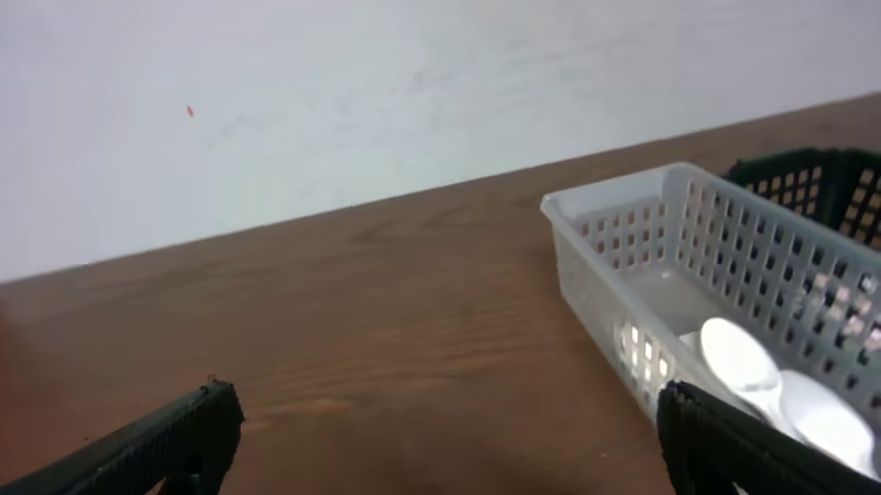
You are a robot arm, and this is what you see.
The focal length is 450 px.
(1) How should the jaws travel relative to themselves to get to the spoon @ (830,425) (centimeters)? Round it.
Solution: Head 21 cm right, 12 cm down and 11 cm forward.
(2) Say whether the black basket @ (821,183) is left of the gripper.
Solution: No.
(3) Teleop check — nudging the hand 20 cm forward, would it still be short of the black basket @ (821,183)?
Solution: Yes.
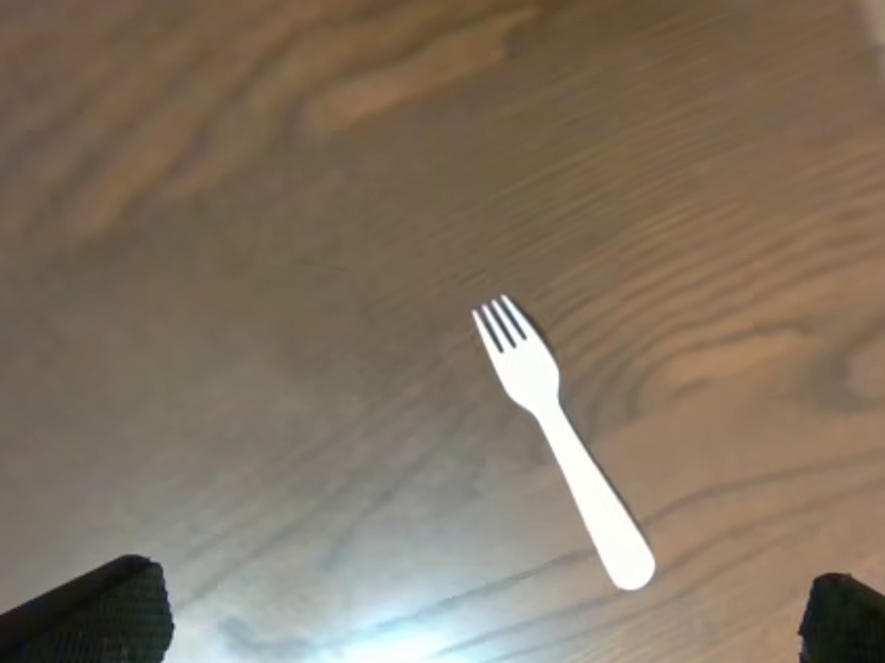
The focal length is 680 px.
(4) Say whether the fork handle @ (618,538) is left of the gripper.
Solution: No.
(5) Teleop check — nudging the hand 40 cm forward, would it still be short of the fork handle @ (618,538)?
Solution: No.
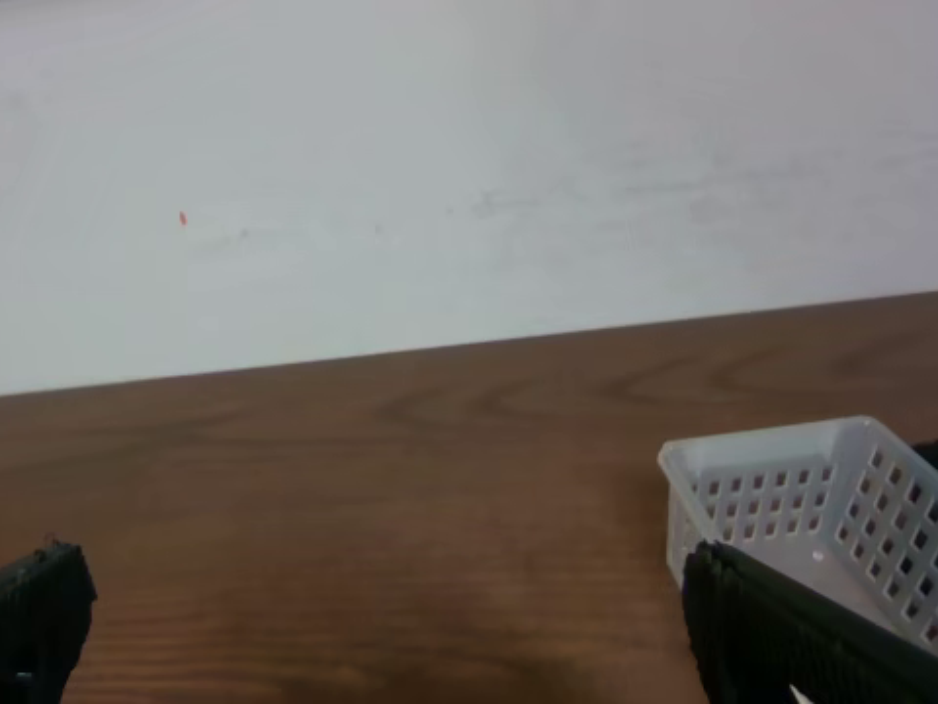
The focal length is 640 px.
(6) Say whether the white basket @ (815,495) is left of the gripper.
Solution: No.
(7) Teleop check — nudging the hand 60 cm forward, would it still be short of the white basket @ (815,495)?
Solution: No.
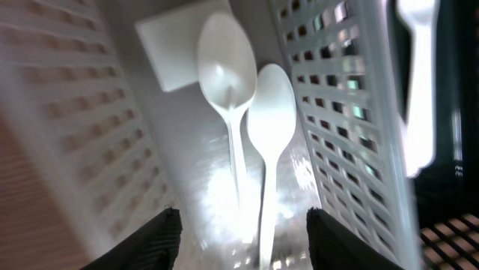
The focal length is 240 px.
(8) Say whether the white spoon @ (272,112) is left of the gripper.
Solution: No.
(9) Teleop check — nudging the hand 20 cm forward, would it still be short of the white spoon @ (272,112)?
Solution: No.
